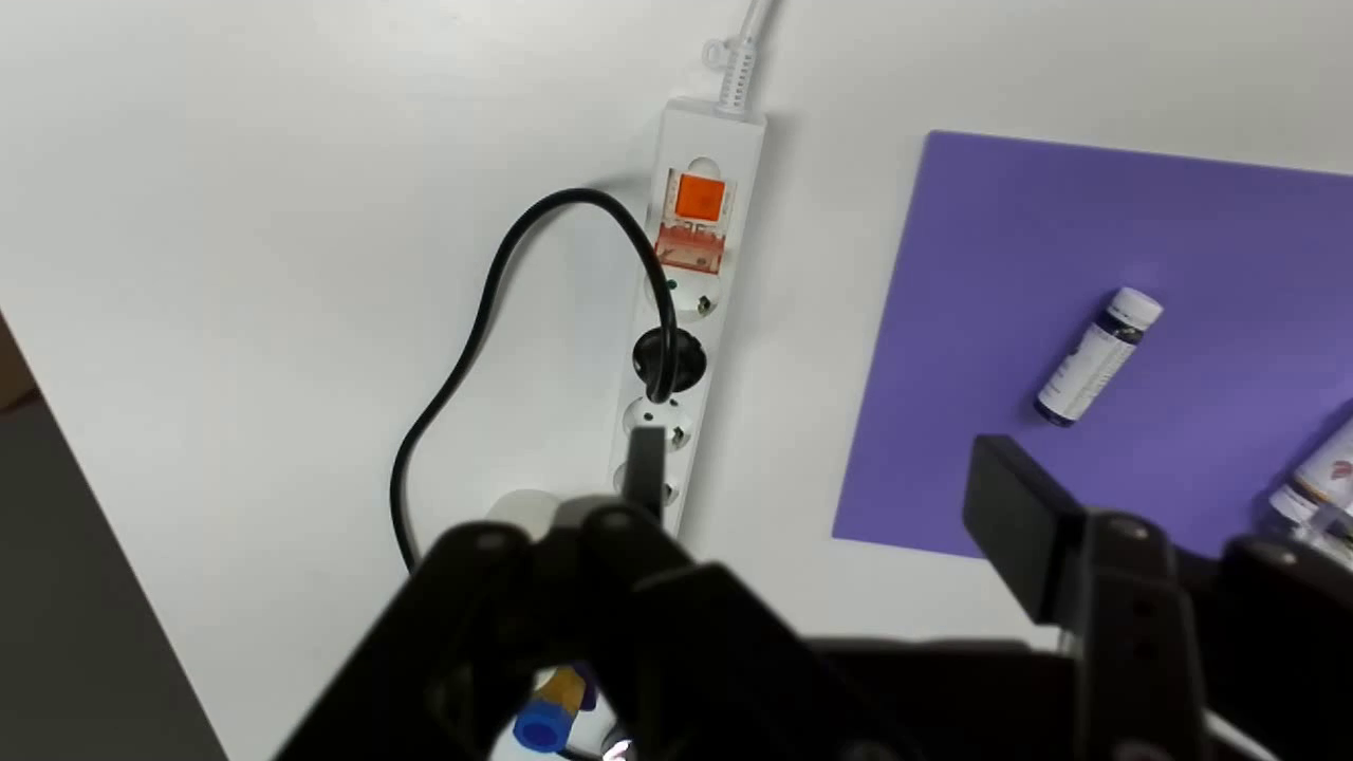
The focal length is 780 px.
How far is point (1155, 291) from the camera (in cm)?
41.2
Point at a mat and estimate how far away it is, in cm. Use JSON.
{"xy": [982, 243], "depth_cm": 41.1}
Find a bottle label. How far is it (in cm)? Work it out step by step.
Pixel: (1085, 371)
Opposite edges: (1054, 413), (1112, 337)
Span in the image = sqrt((1112 - 1054)**2 + (413 - 337)**2) = 96 px
Real span ~ 4.9 cm
Depth = focal length * real span / span in the image = 780 * 4.9 / 96 = 39.8 cm
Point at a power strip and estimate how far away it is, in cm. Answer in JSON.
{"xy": [692, 299], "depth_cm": 41.0}
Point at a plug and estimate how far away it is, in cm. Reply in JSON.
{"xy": [690, 359], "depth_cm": 42.5}
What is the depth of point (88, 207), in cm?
45.5
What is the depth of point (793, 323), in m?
0.445
